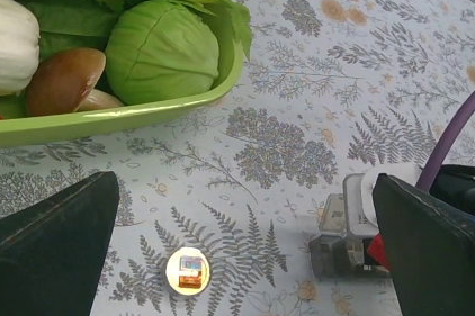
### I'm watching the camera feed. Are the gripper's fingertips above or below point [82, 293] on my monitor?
Above

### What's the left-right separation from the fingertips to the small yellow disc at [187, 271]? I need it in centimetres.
Left: 4.9 centimeters

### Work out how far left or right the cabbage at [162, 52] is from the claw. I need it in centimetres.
Left: 6.7 centimeters

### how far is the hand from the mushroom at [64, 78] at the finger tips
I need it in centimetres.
22.8 centimeters

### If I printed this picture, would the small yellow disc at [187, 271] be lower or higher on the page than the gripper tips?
Lower

